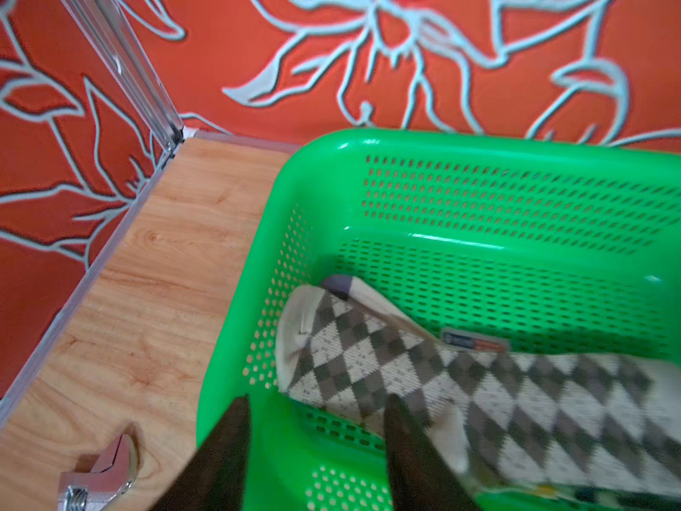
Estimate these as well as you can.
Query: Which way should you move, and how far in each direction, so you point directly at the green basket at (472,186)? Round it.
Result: That's 14 cm right and 2 cm up.
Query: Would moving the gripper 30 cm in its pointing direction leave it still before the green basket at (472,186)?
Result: No.
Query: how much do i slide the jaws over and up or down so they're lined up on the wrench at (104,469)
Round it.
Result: Move 16 cm left and 16 cm down.
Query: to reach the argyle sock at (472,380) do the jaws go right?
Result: Yes.
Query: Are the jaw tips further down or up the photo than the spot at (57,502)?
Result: The jaw tips are further up in the photo.
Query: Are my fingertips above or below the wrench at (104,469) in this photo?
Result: The fingertips appear above the wrench at (104,469) in the photo.
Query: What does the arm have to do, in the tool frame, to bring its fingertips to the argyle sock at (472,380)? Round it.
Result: You'd move 12 cm right, 8 cm down and 8 cm forward.
